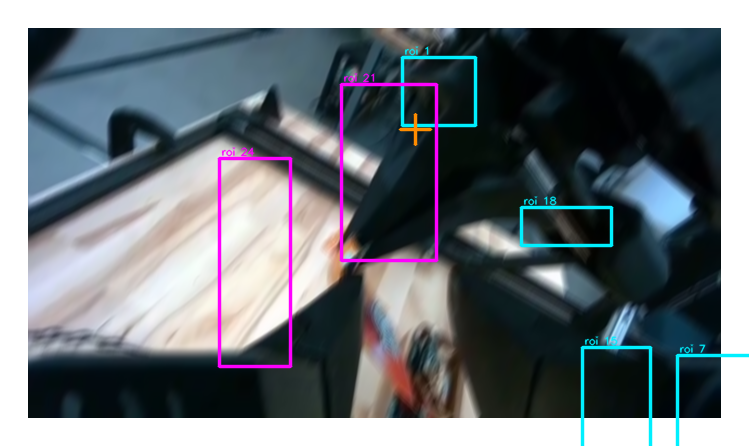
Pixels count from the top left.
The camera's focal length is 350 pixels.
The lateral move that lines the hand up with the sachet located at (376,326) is 10 mm left.
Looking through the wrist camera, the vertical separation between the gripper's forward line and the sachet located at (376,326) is 25 mm down.
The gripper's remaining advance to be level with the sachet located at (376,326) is 15 mm.
